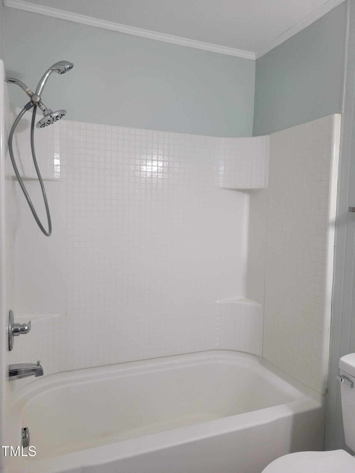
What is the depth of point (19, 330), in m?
1.510
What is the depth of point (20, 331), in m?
1.510
